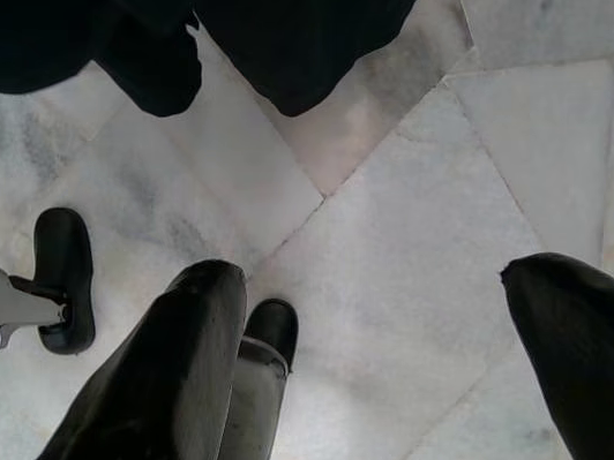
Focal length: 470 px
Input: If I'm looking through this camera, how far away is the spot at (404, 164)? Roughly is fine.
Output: 576 millimetres
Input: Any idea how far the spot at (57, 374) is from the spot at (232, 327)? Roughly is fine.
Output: 625 millimetres
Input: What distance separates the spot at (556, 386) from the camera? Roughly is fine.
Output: 82 millimetres
